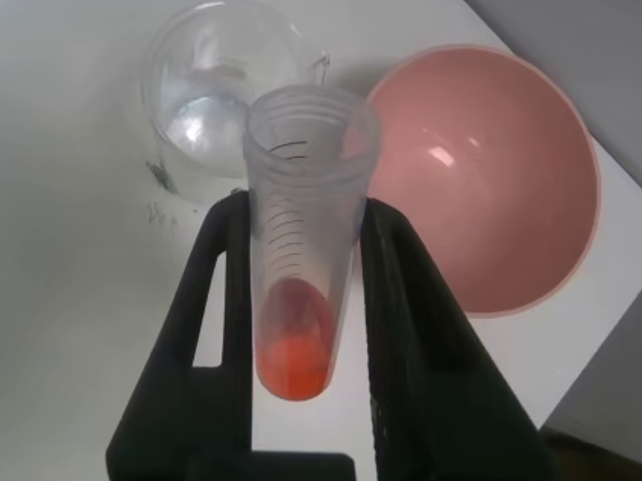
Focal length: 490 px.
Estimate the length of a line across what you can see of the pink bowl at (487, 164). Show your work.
Real size ≈ 14.8 cm
Opposite edges: (402, 64), (571, 273)
Size in the image = √((571 − 402)² + (273 − 64)²) = 269 px
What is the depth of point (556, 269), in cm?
27.5
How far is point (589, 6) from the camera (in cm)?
29.6
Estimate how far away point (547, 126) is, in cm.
29.2
